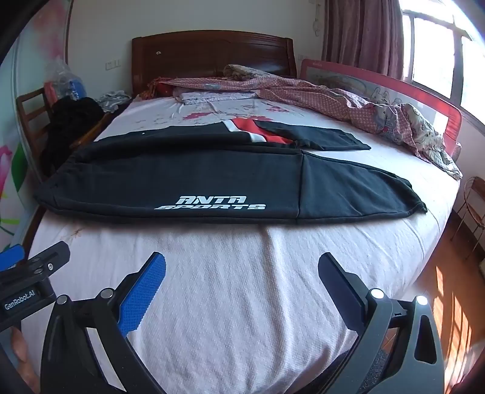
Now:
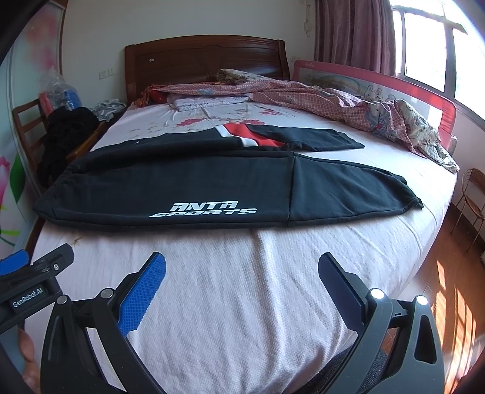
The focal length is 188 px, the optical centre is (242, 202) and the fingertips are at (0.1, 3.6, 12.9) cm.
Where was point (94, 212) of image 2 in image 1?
[97, 202]
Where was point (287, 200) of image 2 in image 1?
[297, 197]
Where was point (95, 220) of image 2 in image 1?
[98, 211]
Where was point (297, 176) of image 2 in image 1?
[306, 174]
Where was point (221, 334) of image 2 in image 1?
[228, 332]
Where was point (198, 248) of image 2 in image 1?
[205, 242]
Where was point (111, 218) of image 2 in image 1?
[115, 209]
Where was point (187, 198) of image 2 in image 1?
[194, 191]
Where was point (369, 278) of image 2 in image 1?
[375, 279]
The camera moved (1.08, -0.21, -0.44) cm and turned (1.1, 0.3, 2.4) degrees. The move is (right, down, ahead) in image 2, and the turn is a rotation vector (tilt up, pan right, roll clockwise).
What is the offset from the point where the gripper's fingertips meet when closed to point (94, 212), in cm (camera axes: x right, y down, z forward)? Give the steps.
Match in image 1: (97, 202)
Lens distortion: too large to triangulate
Depth ≈ 23.5 cm
Right of the camera ≈ -24.2 cm
Down from the camera ≈ 1.7 cm
Offset = (right, down, depth) − fingertips = (-24.2, 1.7, 23.5) − (0.1, 3.6, 12.9) = (-24.3, -1.9, 10.6) cm
Would closing now pinch that exact spot? no
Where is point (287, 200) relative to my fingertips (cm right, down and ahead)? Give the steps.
Match in image 1: (297, 197)
Lens distortion: small
Corrected for the turn = (297, 197) rotated by (-1.1, -0.3, -2.4) degrees = (296, 198)
Shift in x = 296 − 287 = 9 px, too small to triangulate
Depth ≈ 26.3 cm
Right of the camera ≈ 6.5 cm
Down from the camera ≈ -0.3 cm
Offset = (right, down, depth) − fingertips = (6.5, -0.3, 26.3) − (0.1, 3.6, 12.9) = (6.4, -3.9, 13.4) cm
Would closing now pinch that exact spot? no
